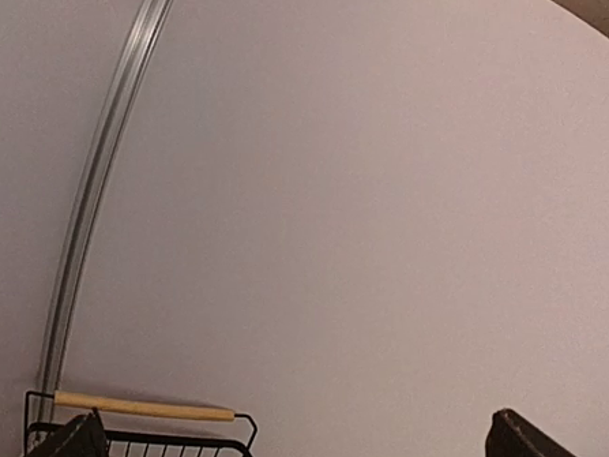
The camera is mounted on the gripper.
In three-dimensional space, how far apart are the spot at pixel x=446, y=152 and the spot at pixel x=458, y=89, in cm? Round it.

The distance separating the spot at pixel x=446, y=152 and the spot at pixel x=458, y=89 is roughly 9 cm.

Find the depth of the spot at pixel x=446, y=152. Answer in cm. Round it.

The camera sees the spot at pixel x=446, y=152 at a depth of 62 cm.

is the spot at pixel x=458, y=89 closer than 85 cm to the camera

Yes

Camera-to-spot at pixel x=345, y=333 range, in cm? Round it.

From where the picture was taken, the spot at pixel x=345, y=333 is about 66 cm away.

Is the spot at pixel x=245, y=146 less than 110 cm out from the lens?

Yes

Could you estimate how far the spot at pixel x=589, y=323 is from the camera, in cm? Round it.

The distance between the lens and the spot at pixel x=589, y=323 is 70 cm.

What depth would a depth sensor at the camera report for the spot at pixel x=323, y=364, in cm? Round it.

The spot at pixel x=323, y=364 is at a depth of 67 cm.

